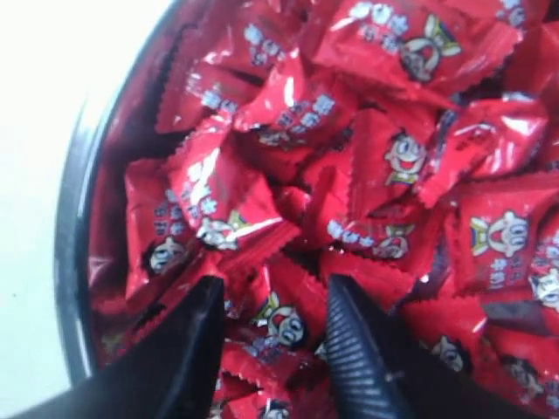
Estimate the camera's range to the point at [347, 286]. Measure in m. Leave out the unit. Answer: 0.106
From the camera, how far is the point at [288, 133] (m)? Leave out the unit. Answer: 0.114
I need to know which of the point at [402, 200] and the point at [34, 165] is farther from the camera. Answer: point at [34, 165]
